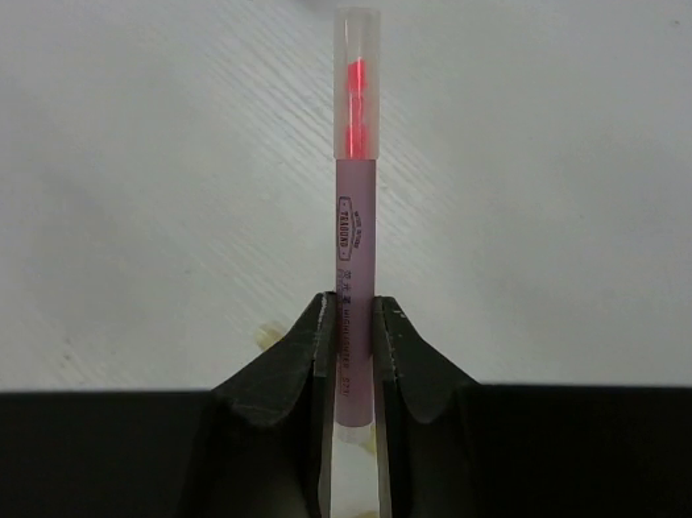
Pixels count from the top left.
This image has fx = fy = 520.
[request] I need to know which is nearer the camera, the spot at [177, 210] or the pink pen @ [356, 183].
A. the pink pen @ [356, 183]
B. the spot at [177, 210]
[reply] A.
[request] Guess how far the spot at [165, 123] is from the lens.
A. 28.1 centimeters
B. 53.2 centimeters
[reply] A.
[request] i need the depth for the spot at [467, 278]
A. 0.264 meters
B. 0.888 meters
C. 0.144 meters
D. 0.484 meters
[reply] A.
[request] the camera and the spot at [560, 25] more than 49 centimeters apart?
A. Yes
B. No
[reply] B.
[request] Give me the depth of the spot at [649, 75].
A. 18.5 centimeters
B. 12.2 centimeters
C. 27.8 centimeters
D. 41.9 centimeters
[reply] C.
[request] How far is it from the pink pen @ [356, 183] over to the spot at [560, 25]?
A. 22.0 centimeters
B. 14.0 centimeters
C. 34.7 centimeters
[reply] A.
